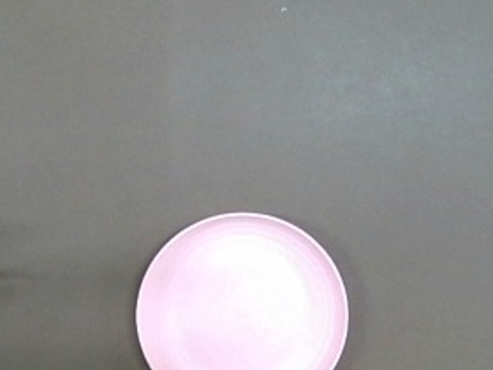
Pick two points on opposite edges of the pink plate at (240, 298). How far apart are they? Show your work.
Real size ≈ 19.6 cm
Edges: (138, 316), (347, 316)
Apparent size = 347 − 138 = 209 px
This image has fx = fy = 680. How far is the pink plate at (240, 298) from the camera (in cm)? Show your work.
Depth = focal length × real size ÷ apparent size = 680 × 19.6 ÷ 209 = 63.8 cm
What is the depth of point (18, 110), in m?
0.628
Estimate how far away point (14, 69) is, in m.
0.623
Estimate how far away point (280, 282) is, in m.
0.646
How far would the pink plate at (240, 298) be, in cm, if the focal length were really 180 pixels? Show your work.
Depth = focal length × real size ÷ apparent size = 180 × 19.6 ÷ 209 = 16.9 cm
